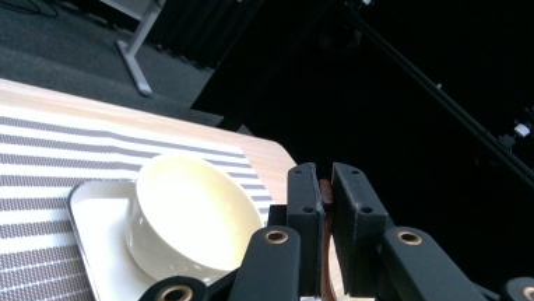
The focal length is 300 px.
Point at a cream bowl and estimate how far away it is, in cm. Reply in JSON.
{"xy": [195, 221], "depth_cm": 30.3}
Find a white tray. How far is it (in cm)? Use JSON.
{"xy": [120, 282], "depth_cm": 23.1}
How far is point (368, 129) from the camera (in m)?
1.422
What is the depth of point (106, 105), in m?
0.369
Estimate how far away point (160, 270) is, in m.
0.225
